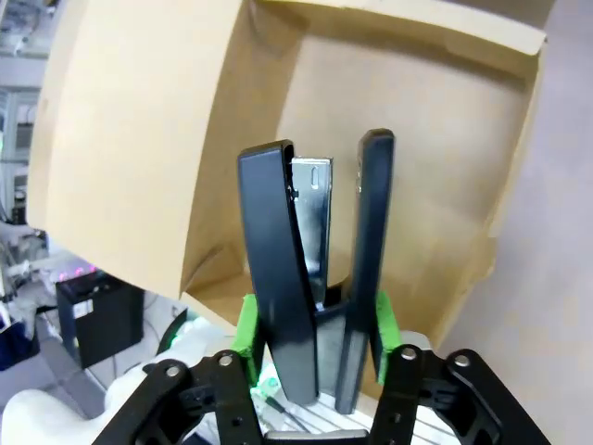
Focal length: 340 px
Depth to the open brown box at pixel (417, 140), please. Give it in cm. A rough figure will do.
about 23 cm
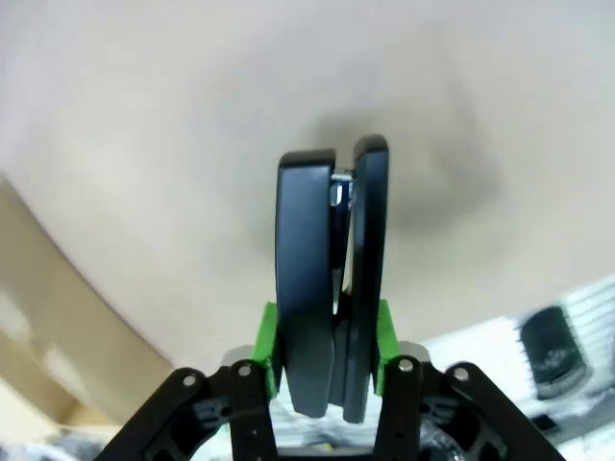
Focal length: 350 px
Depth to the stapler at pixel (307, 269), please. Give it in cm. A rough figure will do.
about 11 cm
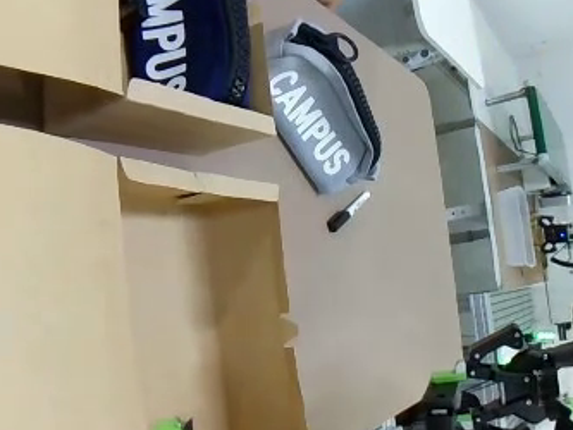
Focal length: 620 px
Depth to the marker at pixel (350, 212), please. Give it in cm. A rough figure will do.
about 81 cm
